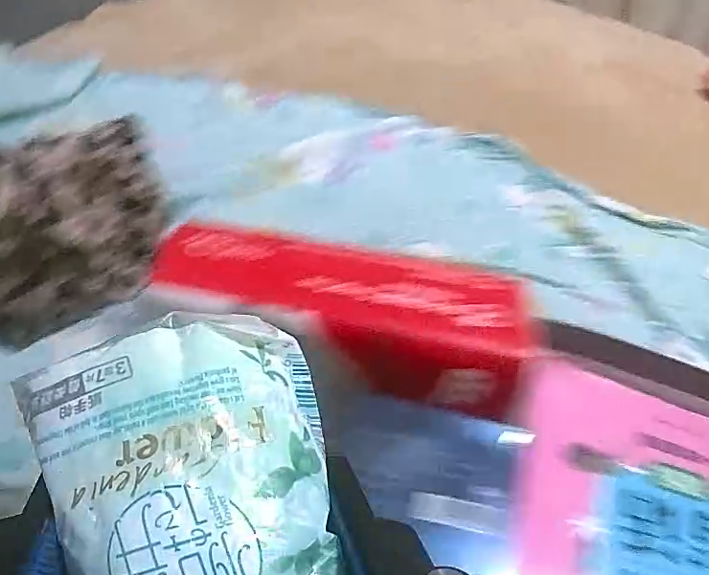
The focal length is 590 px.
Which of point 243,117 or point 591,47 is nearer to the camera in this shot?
point 243,117

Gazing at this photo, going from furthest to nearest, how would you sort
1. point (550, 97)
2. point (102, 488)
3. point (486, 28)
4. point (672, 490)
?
1. point (486, 28)
2. point (550, 97)
3. point (672, 490)
4. point (102, 488)

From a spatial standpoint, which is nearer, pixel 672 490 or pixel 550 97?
pixel 672 490

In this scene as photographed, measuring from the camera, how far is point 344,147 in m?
0.540

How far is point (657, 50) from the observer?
50.76 inches

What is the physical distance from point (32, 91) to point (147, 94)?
5.22 inches

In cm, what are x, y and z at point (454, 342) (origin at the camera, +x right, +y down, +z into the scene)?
(3.9, 2.1, 22.8)

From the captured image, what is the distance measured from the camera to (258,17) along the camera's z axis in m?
0.903

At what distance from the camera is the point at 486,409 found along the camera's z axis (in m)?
0.226

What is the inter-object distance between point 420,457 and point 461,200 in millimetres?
331

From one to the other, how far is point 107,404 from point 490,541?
0.474ft

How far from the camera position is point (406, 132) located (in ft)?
1.914

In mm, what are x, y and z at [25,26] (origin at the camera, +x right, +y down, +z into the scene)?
(-505, -439, 785)

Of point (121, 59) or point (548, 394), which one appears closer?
point (548, 394)

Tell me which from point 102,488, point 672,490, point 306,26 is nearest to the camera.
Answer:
point 102,488

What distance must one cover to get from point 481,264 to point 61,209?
1.135 ft

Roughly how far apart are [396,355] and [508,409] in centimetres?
5.0

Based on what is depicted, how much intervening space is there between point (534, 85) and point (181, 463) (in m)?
0.828

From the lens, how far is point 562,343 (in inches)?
12.77

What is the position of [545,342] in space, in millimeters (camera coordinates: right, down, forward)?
(109, 29, 323)

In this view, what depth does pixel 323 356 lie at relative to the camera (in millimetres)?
229

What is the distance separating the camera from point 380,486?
197mm

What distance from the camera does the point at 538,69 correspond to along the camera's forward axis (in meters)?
0.869
